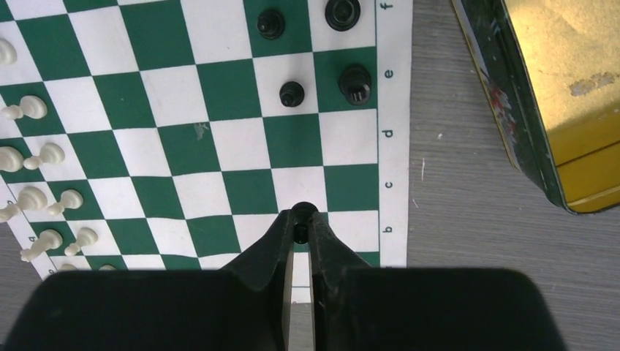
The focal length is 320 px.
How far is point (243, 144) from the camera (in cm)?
21.8
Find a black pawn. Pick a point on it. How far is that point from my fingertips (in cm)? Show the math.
Where the fingertips would meet: at (299, 217), depth ≈ 14.9 cm
Black pawn: at (291, 91), depth ≈ 19.3 cm
Forward = object depth − fingertip depth = 19.3 − 14.9 = 4.4 cm
Right of the fingertips ≈ -0.6 cm
Down from the fingertips ≈ -7.2 cm
Distance = √(forward² + right² + down²) = √(4.4² + (-0.6)² + (-7.2)²) = 8.5 cm
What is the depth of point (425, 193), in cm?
22.1
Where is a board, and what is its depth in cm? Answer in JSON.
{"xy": [156, 74], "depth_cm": 20.3}
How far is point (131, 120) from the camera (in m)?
0.219
